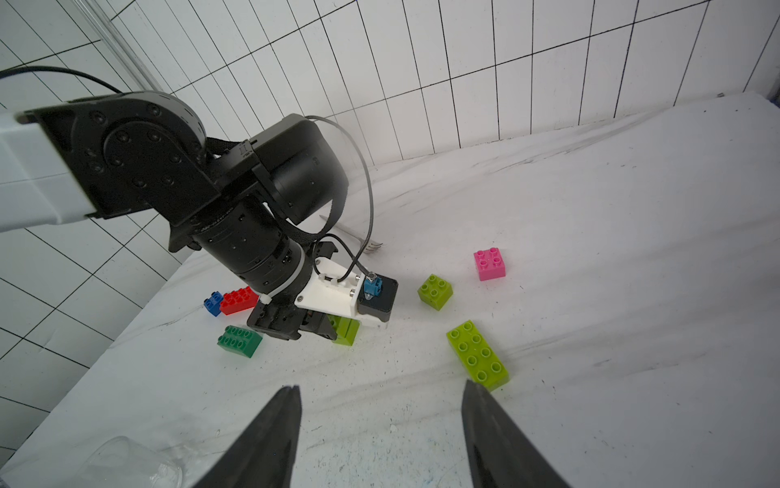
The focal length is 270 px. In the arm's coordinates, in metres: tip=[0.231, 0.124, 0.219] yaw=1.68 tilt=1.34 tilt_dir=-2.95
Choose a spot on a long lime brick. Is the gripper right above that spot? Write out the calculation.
Long lime brick: pixel (479, 356)
Where the gripper would land: below the picture
Offset right in the picture ≈ 0.042 m
Offset up in the picture ≈ 0.104 m
Picture right, in the arm's axes = (cos(yaw), sin(yaw)) = (cos(1.68), sin(1.68)) = (-0.109, 0.994)
Picture up, in the arm's axes = (-sin(yaw), cos(yaw)) = (-0.994, -0.109)
Move = offset right × picture right + offset up × picture up = 0.042 × (-0.109, 0.994) + 0.104 × (-0.994, -0.109) = (-0.108, 0.030) m
Target = tip + move = (0.231, 0.124) + (-0.108, 0.030) = (0.123, 0.154) m
Distance to move = √((-0.108)² + 0.030²) = 0.112 m
Lined up (within 0.02 m)? 0.112 ≥ 0.02, so no
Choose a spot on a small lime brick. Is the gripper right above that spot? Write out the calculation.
Small lime brick: pixel (435, 292)
Where the gripper would land: below the picture
Offset right in the picture ≈ 0.010 m
Offset up in the picture ≈ 0.189 m
Picture right, in the arm's axes = (cos(yaw), sin(yaw)) = (cos(1.68), sin(1.68)) = (-0.109, 0.994)
Picture up, in the arm's axes = (-sin(yaw), cos(yaw)) = (-0.994, -0.109)
Move = offset right × picture right + offset up × picture up = 0.010 × (-0.109, 0.994) + 0.189 × (-0.994, -0.109) = (-0.189, -0.011) m
Target = tip + move = (0.231, 0.124) + (-0.189, -0.011) = (0.042, 0.113) m
Distance to move = √((-0.189)² + (-0.011)²) = 0.189 m
Lined up (within 0.02 m)? 0.189 ≥ 0.02, so no
